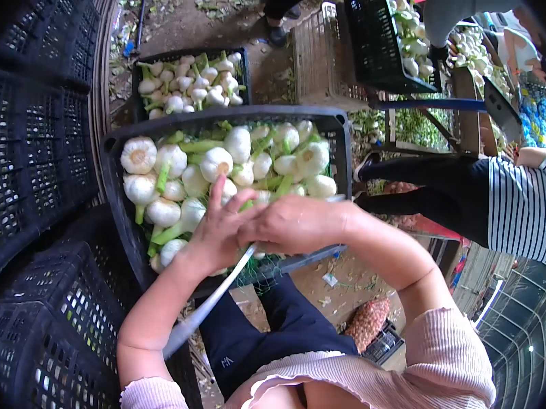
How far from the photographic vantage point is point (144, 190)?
0.26 meters

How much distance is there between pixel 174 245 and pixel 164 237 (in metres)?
0.03

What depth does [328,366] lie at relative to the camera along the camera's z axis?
224 mm

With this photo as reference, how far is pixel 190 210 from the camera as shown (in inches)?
12.69

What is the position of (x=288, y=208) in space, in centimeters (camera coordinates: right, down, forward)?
(1.6, 0.5, 22.1)

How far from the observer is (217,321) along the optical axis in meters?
0.46

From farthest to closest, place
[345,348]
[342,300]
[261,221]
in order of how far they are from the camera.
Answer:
1. [342,300]
2. [345,348]
3. [261,221]

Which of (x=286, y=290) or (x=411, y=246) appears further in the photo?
(x=286, y=290)

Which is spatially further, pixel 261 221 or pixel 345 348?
pixel 345 348

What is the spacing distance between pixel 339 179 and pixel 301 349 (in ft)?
1.22

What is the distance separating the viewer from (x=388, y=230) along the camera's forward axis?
0.773 ft

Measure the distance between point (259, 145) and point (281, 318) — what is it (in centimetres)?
46.1

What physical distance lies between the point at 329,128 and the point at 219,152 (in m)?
0.26

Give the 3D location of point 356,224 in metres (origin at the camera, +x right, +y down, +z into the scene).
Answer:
(0.091, 0.021, 0.216)

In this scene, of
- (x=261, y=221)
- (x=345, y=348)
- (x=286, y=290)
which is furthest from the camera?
(x=286, y=290)

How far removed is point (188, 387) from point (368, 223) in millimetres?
1010

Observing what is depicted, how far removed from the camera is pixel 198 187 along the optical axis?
337 millimetres

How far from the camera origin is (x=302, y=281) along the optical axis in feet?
4.54

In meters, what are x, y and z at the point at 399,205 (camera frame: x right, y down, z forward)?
(0.921, 0.003, 1.349)

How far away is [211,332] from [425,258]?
1.612ft

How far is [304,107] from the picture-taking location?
34.9cm

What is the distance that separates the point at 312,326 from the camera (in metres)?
0.47

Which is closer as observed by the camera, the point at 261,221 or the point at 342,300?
the point at 261,221
